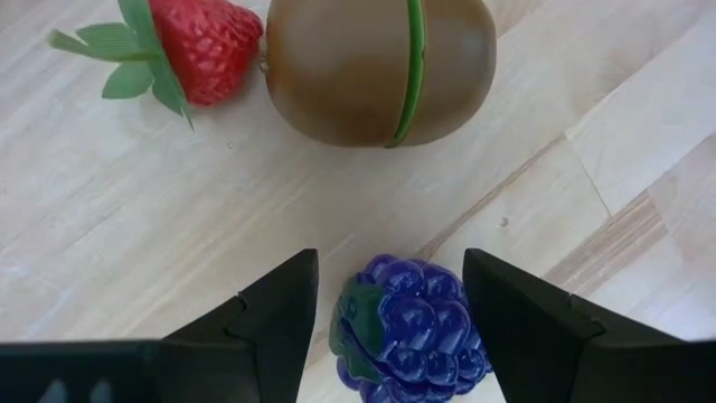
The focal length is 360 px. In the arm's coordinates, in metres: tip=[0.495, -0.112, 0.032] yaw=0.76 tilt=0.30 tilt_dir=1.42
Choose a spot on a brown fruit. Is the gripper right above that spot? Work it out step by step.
Brown fruit: at (382, 65)
Spot straight below the gripper: (394, 267)
Offset right in the picture ~ -0.008 m
Offset up in the picture ~ 0.056 m
Picture right, in the arm's axes = (cos(yaw), sin(yaw)) = (cos(0.76), sin(0.76)) = (0.725, 0.689)
Picture up, in the arm's axes = (-sin(yaw), cos(yaw)) = (-0.689, 0.725)
Move = offset right * picture right + offset up * picture up = -0.008 * (0.725, 0.689) + 0.056 * (-0.689, 0.725) = (-0.044, 0.035) m
Target = tip + move = (0.495, -0.112) + (-0.044, 0.035) = (0.451, -0.077) m
Length of the move = sqrt((-0.044)**2 + 0.035**2) = 0.056 m
Lined up (within 0.02 m)? 0.056 >= 0.02, so no
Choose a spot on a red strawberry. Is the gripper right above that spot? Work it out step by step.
Red strawberry: at (209, 31)
Spot straight below the gripper: (394, 267)
Offset right in the picture ~ -0.048 m
Offset up in the picture ~ 0.065 m
Picture right, in the arm's axes = (cos(yaw), sin(yaw)) = (cos(0.76), sin(0.76)) = (0.725, 0.689)
Picture up, in the arm's axes = (-sin(yaw), cos(yaw)) = (-0.689, 0.725)
Move = offset right * picture right + offset up * picture up = -0.048 * (0.725, 0.689) + 0.065 * (-0.689, 0.725) = (-0.080, 0.014) m
Target = tip + move = (0.495, -0.112) + (-0.080, 0.014) = (0.415, -0.098) m
Length of the move = sqrt((-0.080)**2 + 0.014**2) = 0.081 m
Lined up (within 0.02 m)? 0.081 >= 0.02, so no
